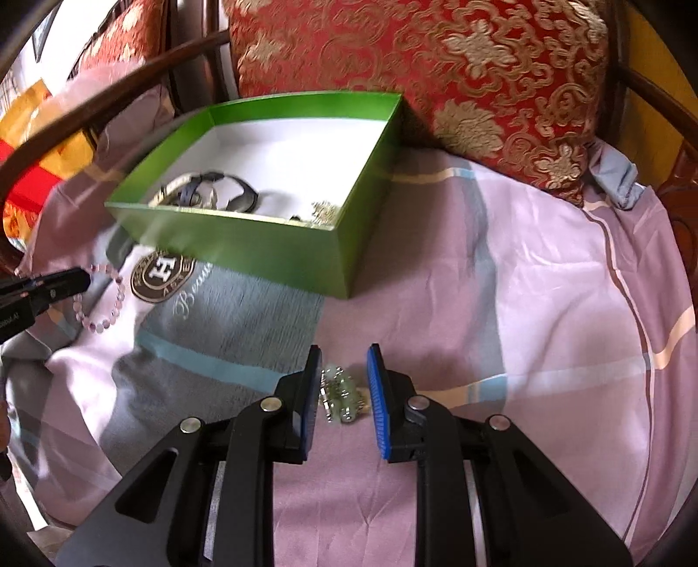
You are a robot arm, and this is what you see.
From the camera's viewpoint, the farther of the spot at pixel x=479, y=163 and the spot at pixel x=459, y=425 is the spot at pixel x=479, y=163.
From the viewpoint of this photo, the spot at pixel x=158, y=350 is 17.6 cm away.
A string stretched from the spot at pixel x=158, y=350 to the spot at pixel x=264, y=223 would measure 14.4 cm.
Measured point to point, the spot at pixel x=386, y=475 and the spot at pixel x=182, y=366 are 16.0 cm apart.
The spot at pixel x=147, y=397 lies at roughly 15.1 cm from the camera.
From where the picture was taken, the spot at pixel x=386, y=475 is about 11.8 cm away.
